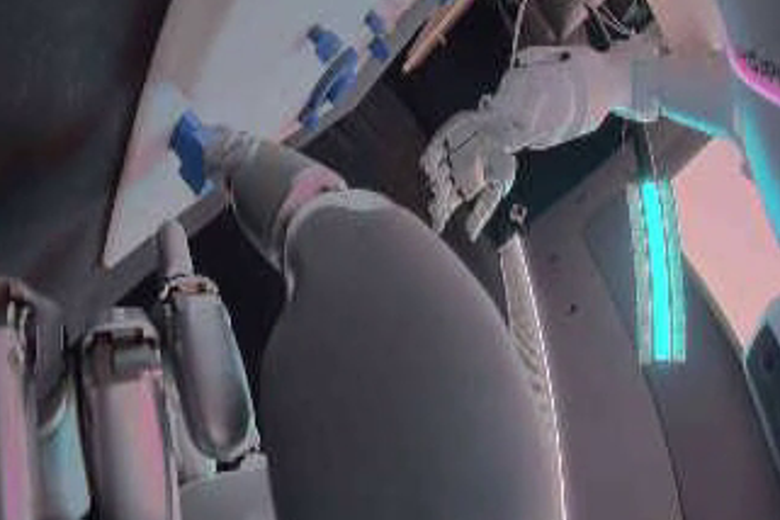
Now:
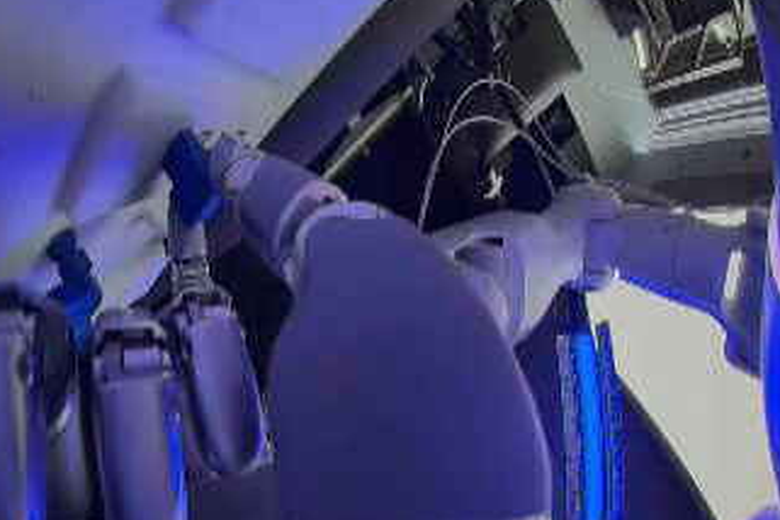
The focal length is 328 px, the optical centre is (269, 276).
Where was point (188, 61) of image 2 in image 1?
out of view
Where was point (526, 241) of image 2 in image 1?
[582, 59]
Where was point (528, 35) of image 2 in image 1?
out of view
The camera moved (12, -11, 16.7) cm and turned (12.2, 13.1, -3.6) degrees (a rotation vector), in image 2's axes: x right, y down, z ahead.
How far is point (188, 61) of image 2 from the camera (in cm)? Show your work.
In image 1: out of view, so can't triangulate
Depth by eye ≈ 9.2 cm
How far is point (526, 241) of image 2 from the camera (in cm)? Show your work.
In image 1: (582, 59)
Lens distortion: too large to triangulate
Depth by eye ≈ 24.0 cm
